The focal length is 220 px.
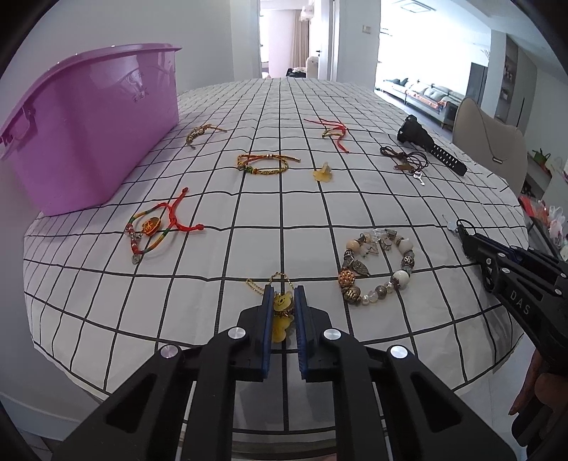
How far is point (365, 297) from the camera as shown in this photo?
124 millimetres

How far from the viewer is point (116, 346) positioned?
97 mm

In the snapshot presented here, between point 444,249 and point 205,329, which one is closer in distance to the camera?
point 205,329

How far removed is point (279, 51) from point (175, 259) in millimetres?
6158

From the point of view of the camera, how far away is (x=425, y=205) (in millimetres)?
193

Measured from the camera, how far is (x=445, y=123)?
307.1cm

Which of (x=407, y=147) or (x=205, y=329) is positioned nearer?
(x=205, y=329)

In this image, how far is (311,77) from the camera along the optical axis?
300.8 centimetres

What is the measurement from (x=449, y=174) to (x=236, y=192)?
1.000 ft

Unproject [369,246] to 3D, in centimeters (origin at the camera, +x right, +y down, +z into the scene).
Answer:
(6.3, 0.7, 15.3)

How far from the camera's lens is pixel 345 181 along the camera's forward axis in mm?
215

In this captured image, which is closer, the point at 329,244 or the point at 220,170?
the point at 329,244

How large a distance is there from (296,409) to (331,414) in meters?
0.018

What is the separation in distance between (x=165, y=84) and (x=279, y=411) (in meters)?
0.462

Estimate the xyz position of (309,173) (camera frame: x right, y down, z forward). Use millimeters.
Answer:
(26, -68, 224)

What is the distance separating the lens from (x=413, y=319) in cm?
11.4

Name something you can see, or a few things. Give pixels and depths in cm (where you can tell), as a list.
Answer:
- bear charm (282,312): 11.6 cm
- purple bin (89,135)

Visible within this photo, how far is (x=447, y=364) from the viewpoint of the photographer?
0.090 metres
